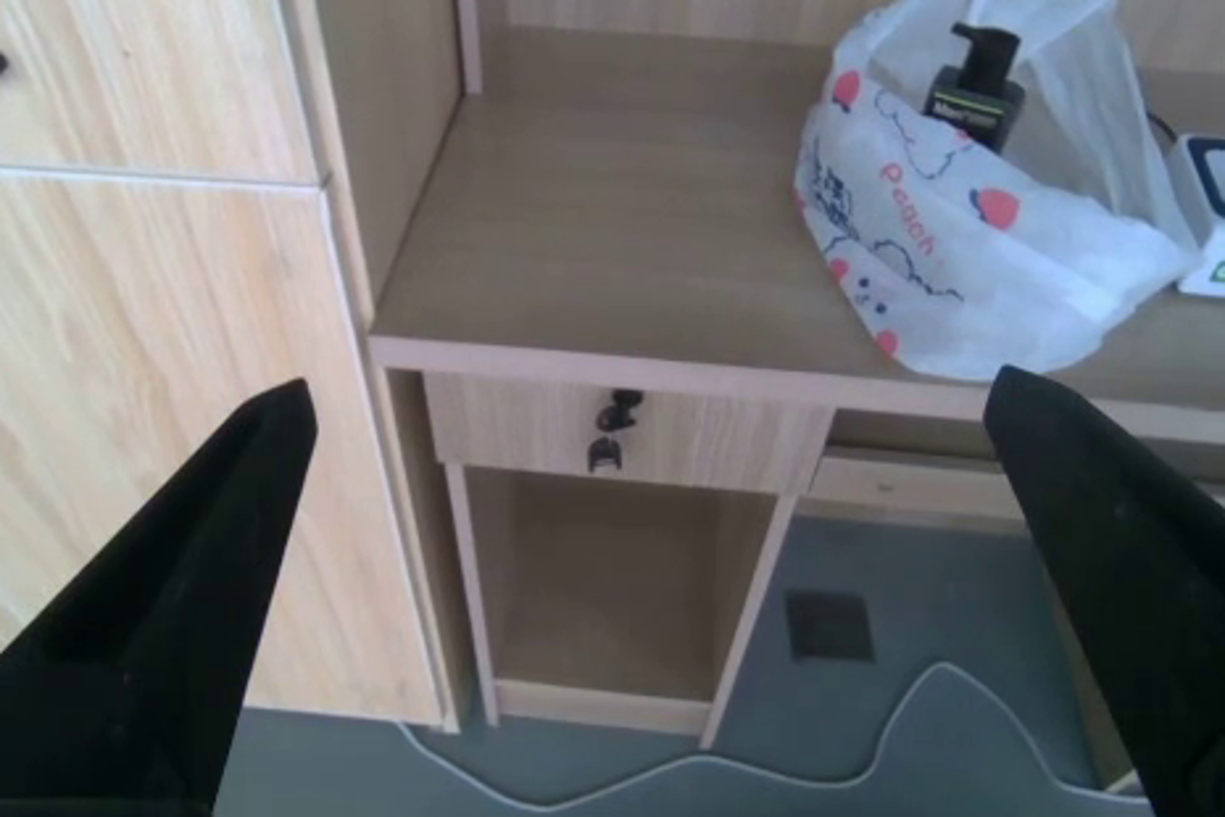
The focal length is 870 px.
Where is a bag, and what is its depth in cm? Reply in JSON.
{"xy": [997, 251], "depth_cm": 49.0}
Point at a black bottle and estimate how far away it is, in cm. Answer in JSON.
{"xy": [973, 98], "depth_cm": 57.1}
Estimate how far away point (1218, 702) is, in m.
0.083
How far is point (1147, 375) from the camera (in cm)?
53.8
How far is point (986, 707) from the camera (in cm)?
103.8
